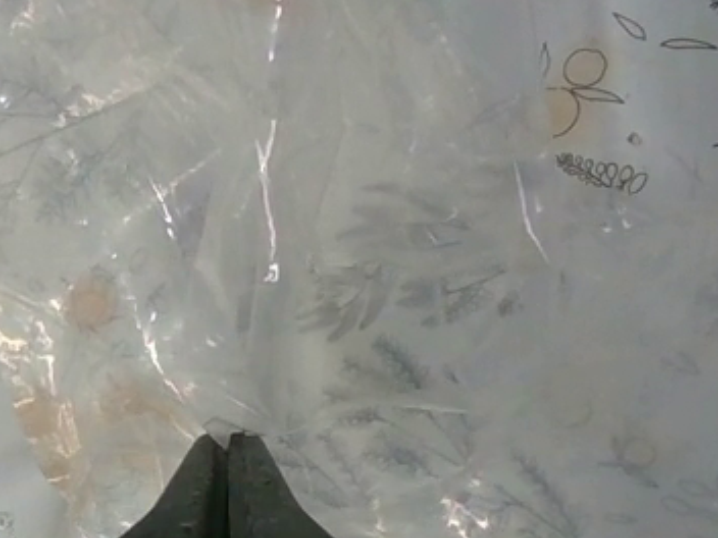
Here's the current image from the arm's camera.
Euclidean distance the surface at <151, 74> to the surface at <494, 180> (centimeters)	9.3
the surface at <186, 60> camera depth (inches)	9.0
